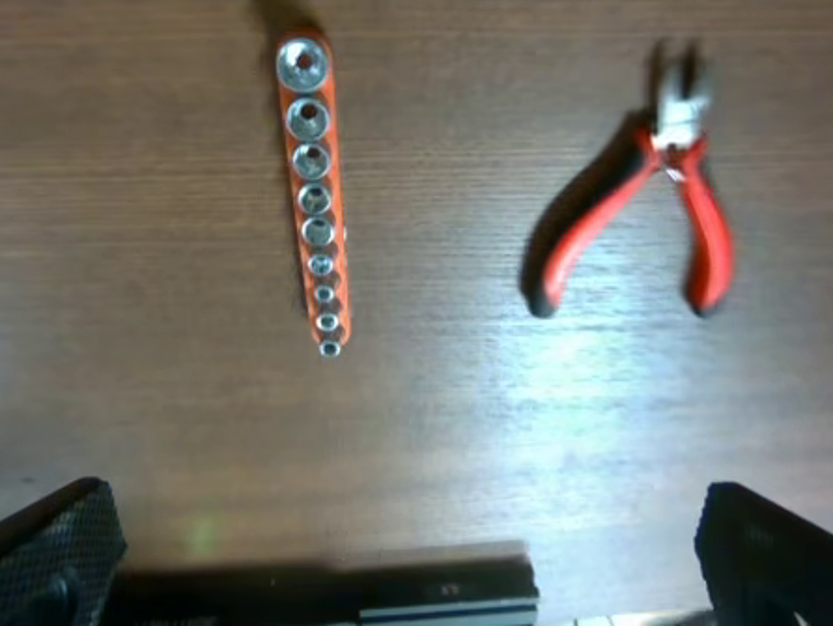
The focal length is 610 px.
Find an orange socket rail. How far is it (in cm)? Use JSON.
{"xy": [305, 77], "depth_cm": 18.7}
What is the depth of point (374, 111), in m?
0.214
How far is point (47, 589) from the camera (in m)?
0.078
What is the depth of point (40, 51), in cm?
19.8
